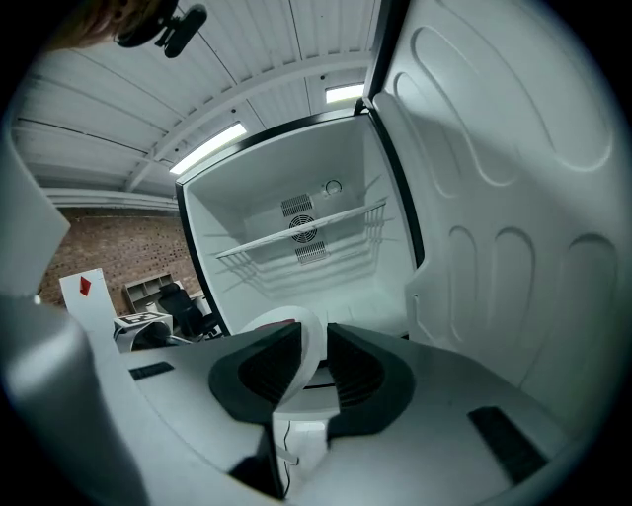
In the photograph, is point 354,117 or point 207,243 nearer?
point 354,117

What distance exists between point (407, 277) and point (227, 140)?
2.185 m

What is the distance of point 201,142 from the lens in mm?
1294

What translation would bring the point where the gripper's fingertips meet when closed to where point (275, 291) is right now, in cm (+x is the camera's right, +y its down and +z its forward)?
(-11.5, 8.2, 35.0)

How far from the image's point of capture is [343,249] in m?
0.433

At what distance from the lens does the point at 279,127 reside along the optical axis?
212 mm

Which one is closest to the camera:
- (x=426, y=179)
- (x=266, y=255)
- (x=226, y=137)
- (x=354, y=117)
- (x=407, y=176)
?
(x=426, y=179)

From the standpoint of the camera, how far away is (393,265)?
298mm

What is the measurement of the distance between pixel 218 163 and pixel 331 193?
0.297 metres

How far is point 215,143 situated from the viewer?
138.9cm

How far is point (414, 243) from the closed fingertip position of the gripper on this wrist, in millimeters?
203

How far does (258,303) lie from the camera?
38.1cm

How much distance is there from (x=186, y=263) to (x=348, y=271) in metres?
3.370

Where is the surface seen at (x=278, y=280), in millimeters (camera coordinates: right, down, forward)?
(-108, 99, 453)

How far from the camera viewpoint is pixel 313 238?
0.433 meters

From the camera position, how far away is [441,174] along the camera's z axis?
0.365ft

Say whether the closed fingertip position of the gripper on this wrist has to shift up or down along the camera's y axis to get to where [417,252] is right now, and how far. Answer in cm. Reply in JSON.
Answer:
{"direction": "up", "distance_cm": 4.7}

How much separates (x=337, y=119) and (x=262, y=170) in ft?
0.586

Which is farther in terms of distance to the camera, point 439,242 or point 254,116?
point 254,116

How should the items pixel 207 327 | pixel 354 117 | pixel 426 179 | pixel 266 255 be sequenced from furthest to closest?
pixel 207 327 → pixel 266 255 → pixel 354 117 → pixel 426 179

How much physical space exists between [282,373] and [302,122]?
0.325 m

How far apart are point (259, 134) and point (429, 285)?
34.8cm

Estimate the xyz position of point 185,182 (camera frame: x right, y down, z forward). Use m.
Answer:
(-0.257, -0.133, 0.229)

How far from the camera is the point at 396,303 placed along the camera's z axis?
1.047ft

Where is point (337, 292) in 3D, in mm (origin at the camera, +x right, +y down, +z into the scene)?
(73, 135, 448)

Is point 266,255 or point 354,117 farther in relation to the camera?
point 266,255

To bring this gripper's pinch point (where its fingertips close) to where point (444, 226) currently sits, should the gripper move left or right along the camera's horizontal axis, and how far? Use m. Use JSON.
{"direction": "right", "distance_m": 0.149}
